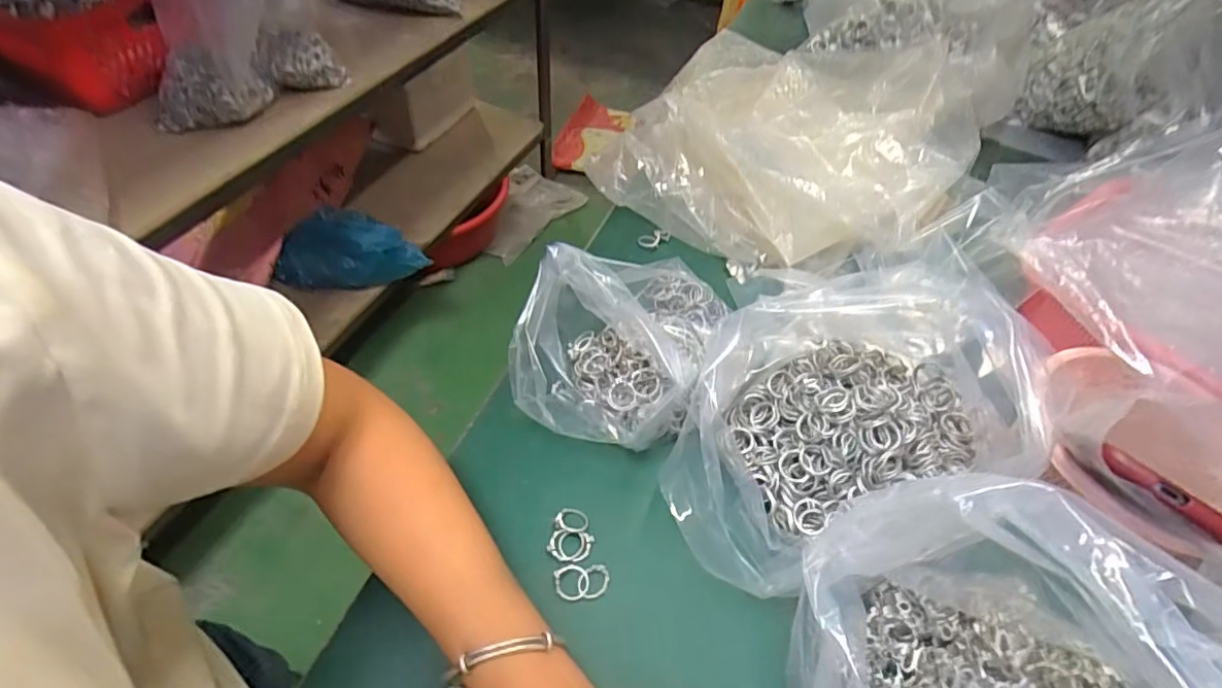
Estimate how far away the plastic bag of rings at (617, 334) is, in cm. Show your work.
Edge pixels: (676, 258), (602, 443)
Actual span ≈ 15.3 cm
Span in the image = √((676 - 602)² + (443 - 258)²) = 199 px
Focal length ≈ 590 px
Depth = focal length · actual span / span in the image = 590 · 15.3 / 199 = 45.4 cm
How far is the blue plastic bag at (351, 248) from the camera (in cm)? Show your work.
Edge pixels: (275, 261), (431, 261)
Actual span ≈ 31.5 cm
Span in the image = 431 - 275 = 156 px
Depth = focal length · actual span / span in the image = 590 · 31.5 / 156 = 119.1 cm
